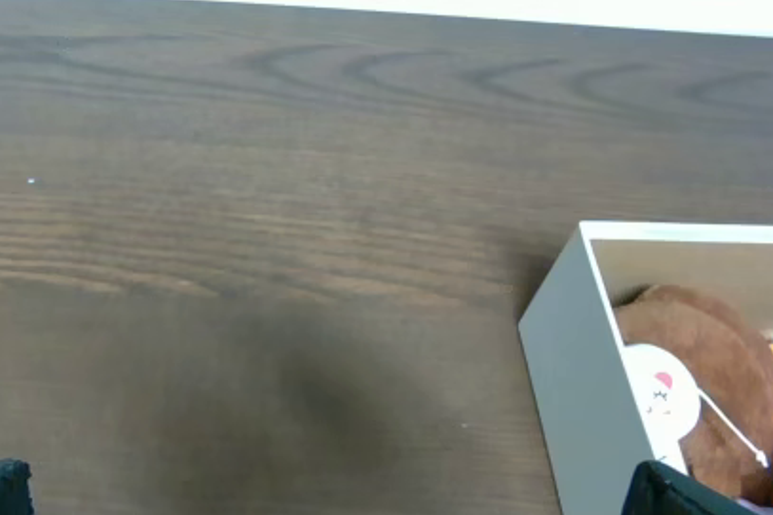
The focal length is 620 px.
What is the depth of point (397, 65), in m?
0.556
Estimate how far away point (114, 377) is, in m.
0.358
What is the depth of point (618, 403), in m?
0.270
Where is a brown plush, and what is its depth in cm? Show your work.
Location: (677, 320)
Edges: (667, 285), (771, 490)
Apparent size = √((771 - 667)² + (490 - 285)²) = 230 px
Actual size ≈ 10.8 cm
Depth = focal length × actual size / apparent size = 620 × 10.8 / 230 = 29.1 cm
